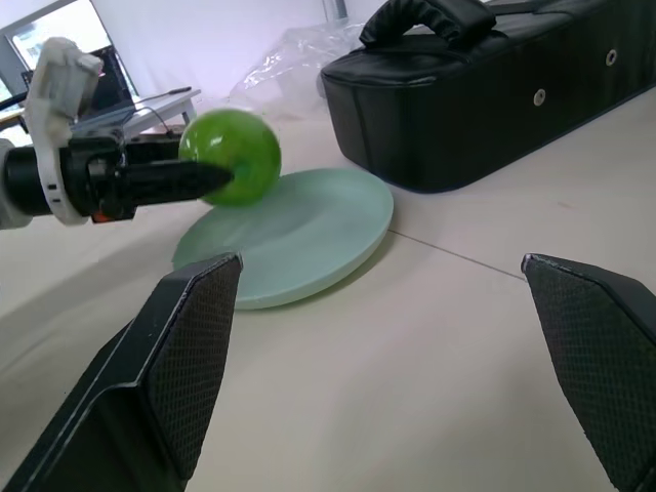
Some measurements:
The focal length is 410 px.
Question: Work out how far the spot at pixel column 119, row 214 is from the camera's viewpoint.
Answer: roughly 11.9 inches

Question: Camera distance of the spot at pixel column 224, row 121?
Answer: roughly 12.8 inches

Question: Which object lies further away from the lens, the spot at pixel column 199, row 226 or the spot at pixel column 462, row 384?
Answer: the spot at pixel column 199, row 226

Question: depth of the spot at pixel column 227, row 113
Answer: roughly 13.1 inches

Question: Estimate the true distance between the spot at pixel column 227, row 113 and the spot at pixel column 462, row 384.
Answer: roughly 10.6 inches

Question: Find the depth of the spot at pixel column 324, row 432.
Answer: roughly 7.6 inches

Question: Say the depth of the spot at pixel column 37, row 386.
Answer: roughly 11.6 inches

